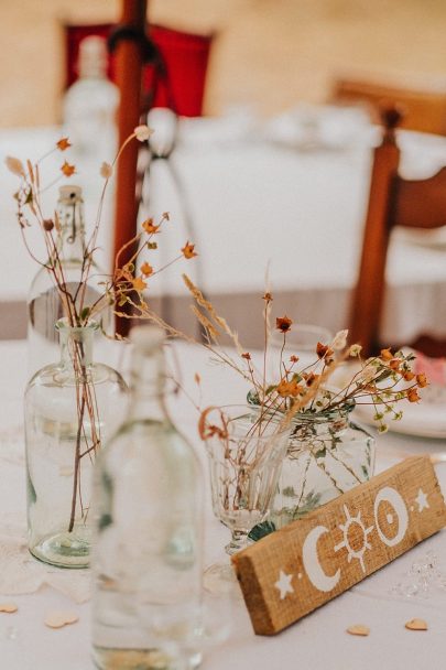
<question>How far into the scene is the dried flower arrangement @ column 78, row 291, counting from the camera? Answer in a sentence.</question>
<answer>The depth is 1.39 m.</answer>
<question>The glass jar with flowers @ column 76, row 377 or the dried flower arrangement @ column 78, row 291: which one's larger? Answer in a sentence.</question>
<answer>my pick is the glass jar with flowers</answer>
<question>The bottle neck @ column 148, row 386 or the glass jar with flowers @ column 76, row 377: which one is nearer the camera? Tell me briefly.</question>
<answer>The bottle neck.</answer>
<question>What distance is the small glass tumbler @ column 242, row 472 from the camera at? Answer in a sentence.</question>
<answer>The depth is 1.25 m.</answer>
<question>How long does the small glass tumbler @ column 242, row 472 measure from end to end? Answer in a sentence.</question>
<answer>That's around 0.14 m.</answer>
